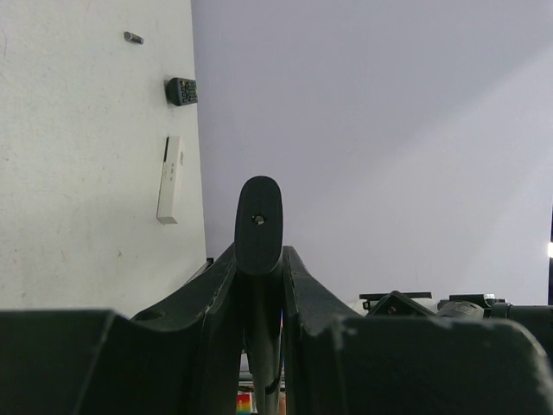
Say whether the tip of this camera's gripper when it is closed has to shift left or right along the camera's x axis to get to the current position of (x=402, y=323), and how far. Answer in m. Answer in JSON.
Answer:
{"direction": "right", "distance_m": 0.018}

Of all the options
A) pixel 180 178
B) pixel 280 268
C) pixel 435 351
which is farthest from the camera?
pixel 180 178

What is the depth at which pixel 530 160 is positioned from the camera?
82.4 cm

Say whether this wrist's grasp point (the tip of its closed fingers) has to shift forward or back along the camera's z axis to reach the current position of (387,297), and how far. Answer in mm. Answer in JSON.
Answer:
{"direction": "forward", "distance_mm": 112}

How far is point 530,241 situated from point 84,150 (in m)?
0.99

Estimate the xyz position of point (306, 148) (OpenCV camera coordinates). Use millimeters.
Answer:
(77, -153, 828)

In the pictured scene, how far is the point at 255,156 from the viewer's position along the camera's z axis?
0.83 metres

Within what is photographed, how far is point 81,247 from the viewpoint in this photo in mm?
325

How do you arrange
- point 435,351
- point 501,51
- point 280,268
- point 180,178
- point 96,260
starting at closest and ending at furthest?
point 435,351 < point 280,268 < point 96,260 < point 180,178 < point 501,51

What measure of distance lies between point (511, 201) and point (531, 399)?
987 millimetres

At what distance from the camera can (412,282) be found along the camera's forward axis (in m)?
0.86

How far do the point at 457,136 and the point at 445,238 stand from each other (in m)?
0.25

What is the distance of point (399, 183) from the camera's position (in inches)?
32.88

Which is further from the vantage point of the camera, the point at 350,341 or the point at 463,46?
the point at 463,46

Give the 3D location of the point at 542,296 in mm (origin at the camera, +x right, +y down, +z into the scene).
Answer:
(686, 217, 860)

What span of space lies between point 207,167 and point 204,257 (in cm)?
21.8

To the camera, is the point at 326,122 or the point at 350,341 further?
the point at 326,122

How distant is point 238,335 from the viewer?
10.8 centimetres

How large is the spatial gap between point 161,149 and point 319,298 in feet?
1.69

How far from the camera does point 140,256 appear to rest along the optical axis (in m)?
0.45

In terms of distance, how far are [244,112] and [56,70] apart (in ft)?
1.80

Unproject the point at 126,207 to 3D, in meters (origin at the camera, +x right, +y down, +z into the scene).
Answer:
(-0.184, -0.005, 0.419)

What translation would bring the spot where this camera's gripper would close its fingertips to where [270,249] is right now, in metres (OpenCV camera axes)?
(0.004, -0.006, -0.051)

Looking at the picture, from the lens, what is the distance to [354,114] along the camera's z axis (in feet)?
2.69

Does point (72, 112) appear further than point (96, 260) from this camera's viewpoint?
No

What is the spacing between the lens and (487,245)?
84.9cm

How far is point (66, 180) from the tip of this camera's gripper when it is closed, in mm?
245
